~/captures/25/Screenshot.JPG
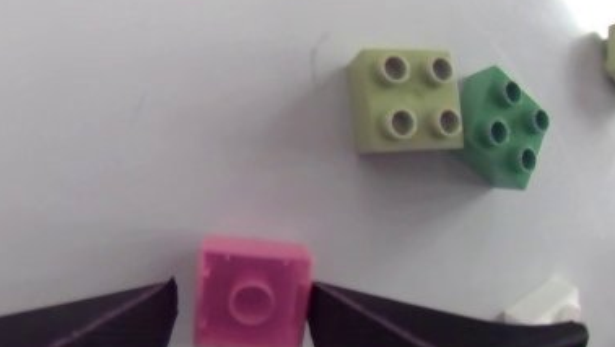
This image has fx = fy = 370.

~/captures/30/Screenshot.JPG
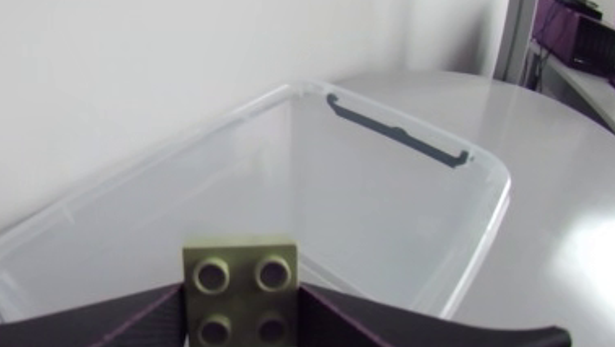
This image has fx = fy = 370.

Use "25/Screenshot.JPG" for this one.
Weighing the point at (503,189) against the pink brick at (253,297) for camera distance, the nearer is the pink brick at (253,297).
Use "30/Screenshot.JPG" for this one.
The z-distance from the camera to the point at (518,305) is 0.336 metres.
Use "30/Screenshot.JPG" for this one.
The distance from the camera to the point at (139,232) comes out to 0.217 metres.
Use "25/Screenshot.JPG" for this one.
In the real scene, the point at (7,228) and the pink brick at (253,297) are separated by 0.099 metres, point to point.
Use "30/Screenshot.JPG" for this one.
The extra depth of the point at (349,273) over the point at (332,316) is 0.276 metres.
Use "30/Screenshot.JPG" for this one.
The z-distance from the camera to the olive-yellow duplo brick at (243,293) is 0.098 metres.
